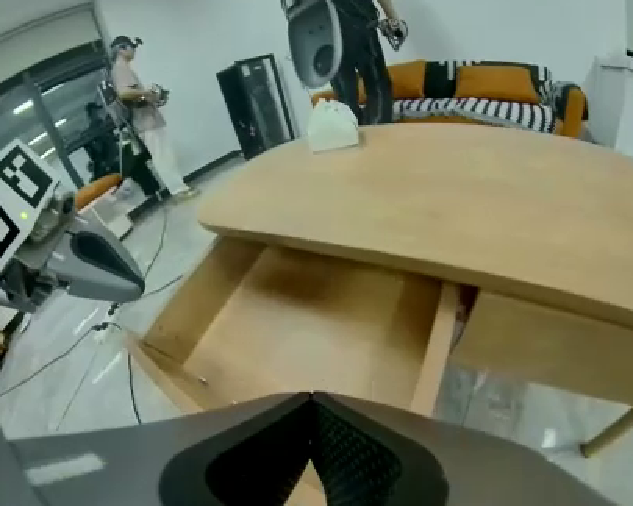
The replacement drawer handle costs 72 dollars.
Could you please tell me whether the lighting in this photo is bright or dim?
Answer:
The lighting is bright, with reflections visible on the shiny floor.
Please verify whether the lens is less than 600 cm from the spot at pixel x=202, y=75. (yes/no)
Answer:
Yes
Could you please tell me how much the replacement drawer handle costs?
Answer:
The replacement drawer handle costs 72 dollars.
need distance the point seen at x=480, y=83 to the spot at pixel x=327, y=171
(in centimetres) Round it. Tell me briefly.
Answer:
Around 157 cm.
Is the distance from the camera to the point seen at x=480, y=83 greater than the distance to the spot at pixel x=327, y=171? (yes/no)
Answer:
Yes
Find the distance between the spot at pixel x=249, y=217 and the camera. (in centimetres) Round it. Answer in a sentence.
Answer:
It's 29 cm away.
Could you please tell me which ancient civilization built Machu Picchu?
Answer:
The Inca
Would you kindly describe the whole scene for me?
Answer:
A light wooden table with an open, empty-looking drawer fills much of the view, with dark gripper jaws at the bottom edge and another piece of robotic equipment on the left. Behind it, two people stand in a white-walled room holding devices. An orange sofa with black-and-white striped fabric sits against the back wall.
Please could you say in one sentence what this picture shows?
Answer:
It shows a robot gripper's view of a wooden table with an open drawer, in a room where two people are standing.
